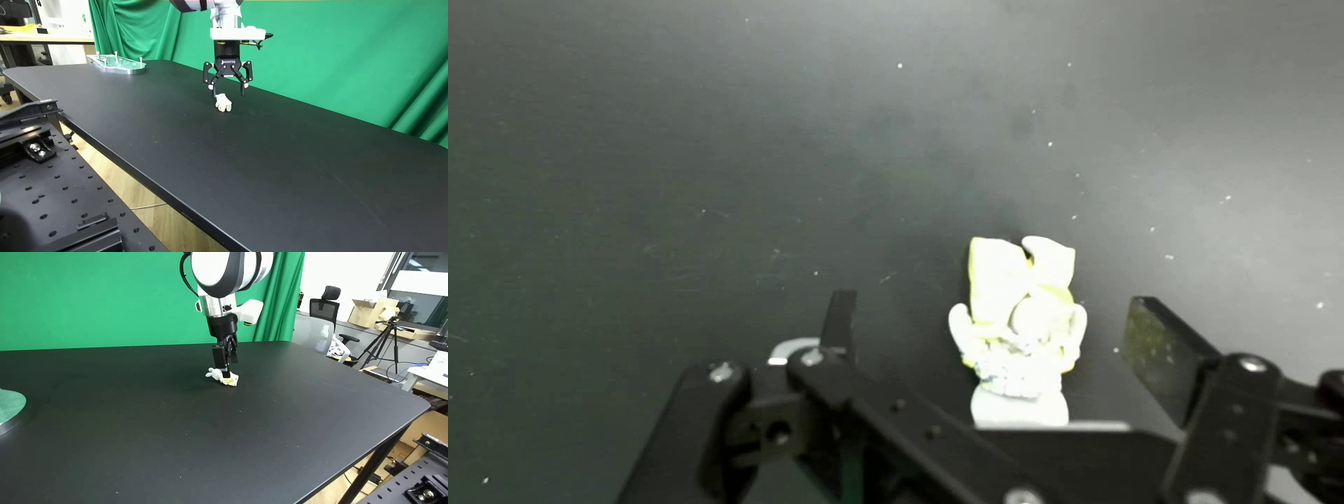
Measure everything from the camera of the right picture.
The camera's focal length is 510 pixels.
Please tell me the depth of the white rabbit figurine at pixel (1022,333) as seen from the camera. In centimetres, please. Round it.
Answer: It's about 17 cm away.
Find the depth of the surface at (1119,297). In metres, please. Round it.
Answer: Close to 0.19 m.
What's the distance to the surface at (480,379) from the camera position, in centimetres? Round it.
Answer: It's roughly 23 cm from the lens.
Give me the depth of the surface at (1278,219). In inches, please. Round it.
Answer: Roughly 7 in from the viewpoint.
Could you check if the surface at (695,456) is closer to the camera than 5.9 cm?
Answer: nope
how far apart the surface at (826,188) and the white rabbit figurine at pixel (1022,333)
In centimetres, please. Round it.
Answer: Best guess: 9 cm.
